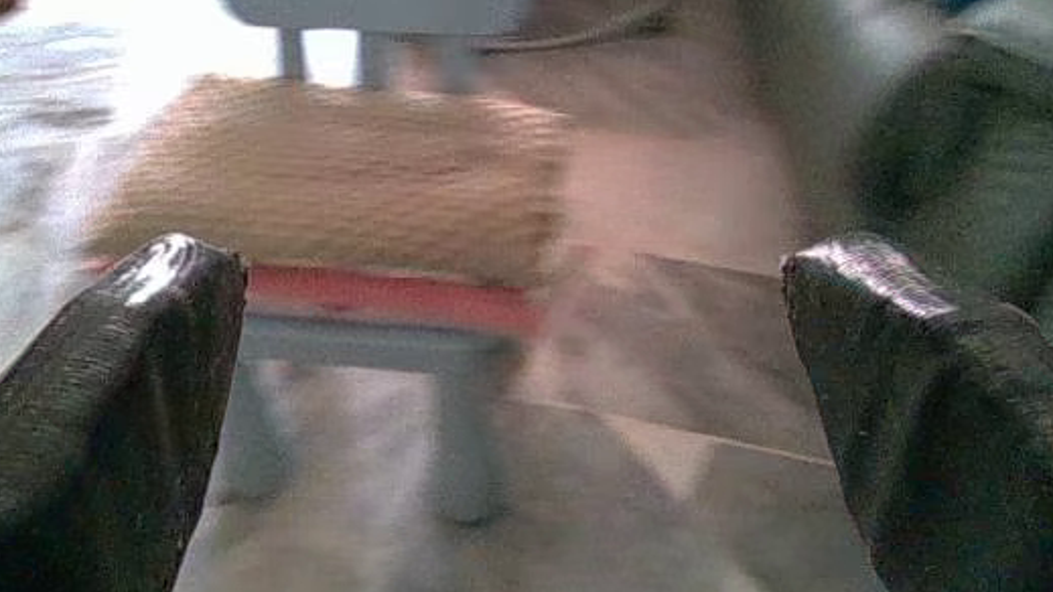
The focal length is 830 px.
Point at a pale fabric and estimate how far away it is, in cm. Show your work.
Location: (281, 171)
Edge pixels: (132, 163), (561, 196)
Apparent span = √((561 - 132)² + (196 - 163)²) = 430 px
Actual span ≈ 43.2 cm
Depth = focal length · actual span / apparent span = 830 · 43.2 / 430 = 83.4 cm
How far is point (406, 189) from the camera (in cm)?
78.5
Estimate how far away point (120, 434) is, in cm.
6.8
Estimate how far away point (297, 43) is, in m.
0.94
